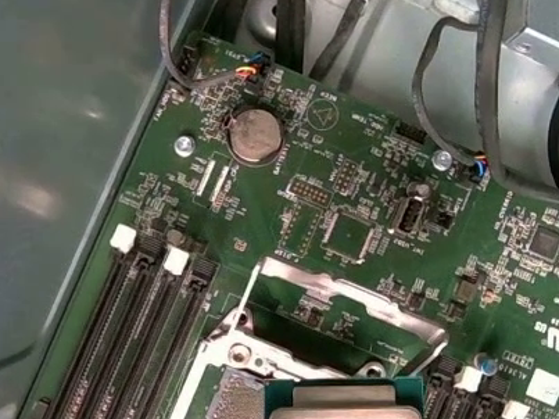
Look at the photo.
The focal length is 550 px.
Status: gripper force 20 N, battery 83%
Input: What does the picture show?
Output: It shows a green circuit board with dark memory slots, a round battery, a metal bracket and cables inside a grey metal case.
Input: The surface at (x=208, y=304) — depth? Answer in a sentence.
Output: Along the camera's viewing axis, the surface at (x=208, y=304) is 21.2 cm out.
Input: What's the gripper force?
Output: 20 N
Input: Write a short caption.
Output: A green motherboard inside a metal computer case, seen from above.
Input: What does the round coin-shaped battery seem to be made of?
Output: Silvery metal
